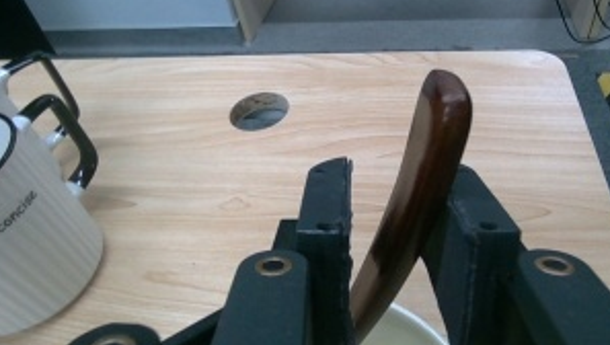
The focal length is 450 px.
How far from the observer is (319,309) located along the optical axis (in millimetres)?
78

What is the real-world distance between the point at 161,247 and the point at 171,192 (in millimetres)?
48

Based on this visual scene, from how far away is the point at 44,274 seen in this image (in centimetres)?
25.0

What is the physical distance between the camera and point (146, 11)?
1631mm

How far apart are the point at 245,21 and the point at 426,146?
1620 millimetres

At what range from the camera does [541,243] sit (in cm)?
24.2

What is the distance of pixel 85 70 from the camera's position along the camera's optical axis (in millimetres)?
469

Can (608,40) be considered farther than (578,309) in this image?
Yes

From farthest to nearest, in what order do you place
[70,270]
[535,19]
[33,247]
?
[535,19]
[70,270]
[33,247]

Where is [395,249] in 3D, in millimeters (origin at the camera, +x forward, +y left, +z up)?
(88, -18, -15)

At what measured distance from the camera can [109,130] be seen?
1.281 feet

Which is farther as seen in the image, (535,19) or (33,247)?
(535,19)

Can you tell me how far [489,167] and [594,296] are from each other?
0.801 feet

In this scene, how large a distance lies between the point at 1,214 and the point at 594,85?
4.583ft

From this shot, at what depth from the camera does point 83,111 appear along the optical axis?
417 mm

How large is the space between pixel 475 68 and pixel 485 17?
128.8 cm

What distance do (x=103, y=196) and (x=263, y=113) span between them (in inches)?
5.42

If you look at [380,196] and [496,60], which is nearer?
[380,196]

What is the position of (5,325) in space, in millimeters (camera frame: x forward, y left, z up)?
(257, 160, -82)

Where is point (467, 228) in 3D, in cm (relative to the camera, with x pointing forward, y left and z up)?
(7.4, -2.8, -1.0)

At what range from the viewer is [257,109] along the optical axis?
390 mm

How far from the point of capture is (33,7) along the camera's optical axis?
1.71 meters

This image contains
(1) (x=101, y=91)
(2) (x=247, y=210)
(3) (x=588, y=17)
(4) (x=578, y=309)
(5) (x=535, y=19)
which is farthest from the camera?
(5) (x=535, y=19)
